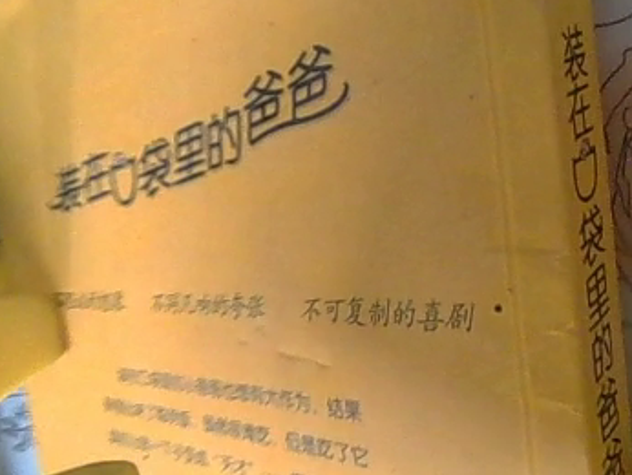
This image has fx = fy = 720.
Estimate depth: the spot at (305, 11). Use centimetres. Roughly 10.6 centimetres
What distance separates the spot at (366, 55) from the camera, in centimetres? Roughly 9.9 centimetres
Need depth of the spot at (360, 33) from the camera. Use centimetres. Roughly 9.9 centimetres
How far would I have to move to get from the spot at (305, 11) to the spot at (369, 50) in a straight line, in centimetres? Roughly 1.4 centimetres
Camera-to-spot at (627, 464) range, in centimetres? Roughly 9.0 centimetres
